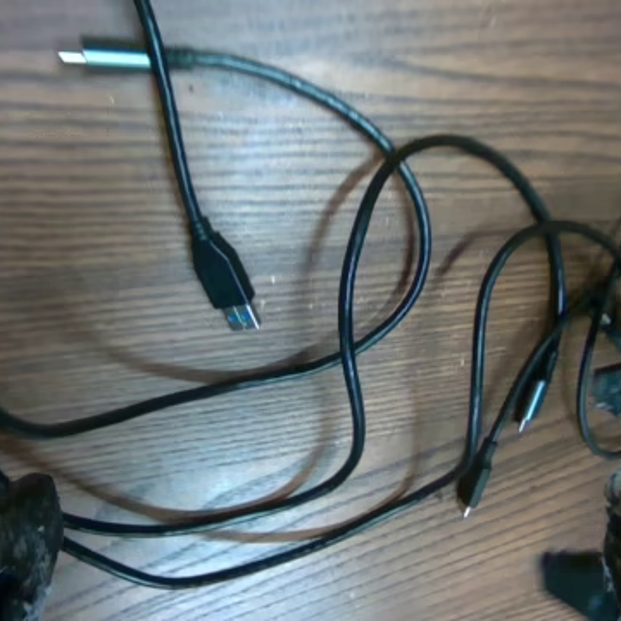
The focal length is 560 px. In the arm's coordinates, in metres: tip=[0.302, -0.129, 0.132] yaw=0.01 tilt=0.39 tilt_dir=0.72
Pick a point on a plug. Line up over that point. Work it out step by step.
Plug: at (219, 268)
Where the gripper would land: (235, 328)
Offset right in the image ≈ -0.007 m
Offset up in the image ≈ 0.025 m
Image right, in the arm's axes = (cos(yaw), sin(yaw)) = (cos(0.01), sin(0.01)) = (1.000, 0.010)
Image up, in the arm's axes = (-sin(yaw), cos(yaw)) = (-0.010, 1.000)
Move = offset right × image right + offset up × image up = -0.007 × (1.000, 0.010) + 0.025 × (-0.010, 1.000) = (-0.007, 0.025) m
Target = tip + move = (0.302, -0.129) + (-0.007, 0.025) = (0.295, -0.104) m
Distance to move = √((-0.007)² + 0.025²) = 0.026 m
Already lined up (within 0.02 m)? 0.026 ≥ 0.02, so no
